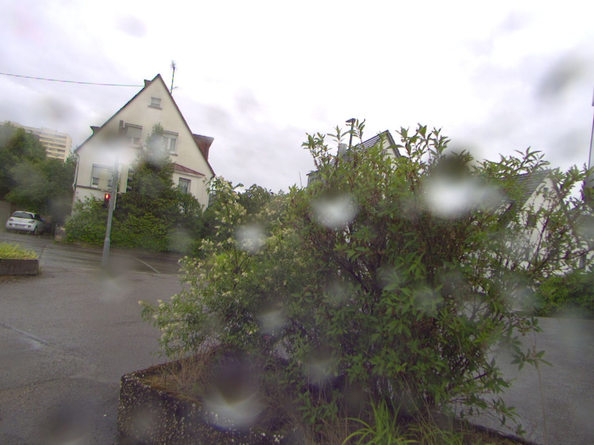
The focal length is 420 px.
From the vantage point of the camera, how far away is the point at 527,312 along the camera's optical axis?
90.5 inches

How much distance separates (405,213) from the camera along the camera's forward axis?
2428 mm

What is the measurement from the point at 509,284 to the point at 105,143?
1103 inches

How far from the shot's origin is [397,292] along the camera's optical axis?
200 cm

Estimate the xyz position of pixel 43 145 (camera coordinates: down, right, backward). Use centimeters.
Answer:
(-694, -2368, -3933)

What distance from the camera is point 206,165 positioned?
28.4 metres

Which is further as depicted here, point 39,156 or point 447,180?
point 39,156

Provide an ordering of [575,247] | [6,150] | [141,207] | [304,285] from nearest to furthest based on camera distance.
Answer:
[575,247] < [304,285] < [141,207] < [6,150]

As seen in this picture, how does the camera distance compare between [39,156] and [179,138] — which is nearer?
[179,138]

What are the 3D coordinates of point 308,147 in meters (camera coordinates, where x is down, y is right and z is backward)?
(-0.43, 0.07, -2.54)

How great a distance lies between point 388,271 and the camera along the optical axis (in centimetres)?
220

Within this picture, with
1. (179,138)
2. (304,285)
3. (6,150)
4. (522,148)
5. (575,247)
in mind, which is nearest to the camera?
(575,247)

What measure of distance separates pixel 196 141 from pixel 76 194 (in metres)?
8.07

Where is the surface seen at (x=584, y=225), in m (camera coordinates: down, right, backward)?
(0.01, 1.45, -2.16)

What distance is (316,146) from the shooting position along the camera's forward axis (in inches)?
99.8

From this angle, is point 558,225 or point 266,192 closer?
point 558,225

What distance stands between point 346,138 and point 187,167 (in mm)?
26750

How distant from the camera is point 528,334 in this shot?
240 centimetres

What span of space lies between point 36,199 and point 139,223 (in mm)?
9927

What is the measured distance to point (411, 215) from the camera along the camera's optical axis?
2248 mm

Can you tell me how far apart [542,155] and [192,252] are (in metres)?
23.8

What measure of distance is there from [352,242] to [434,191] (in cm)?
56

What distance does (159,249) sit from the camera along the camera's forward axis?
24.4m
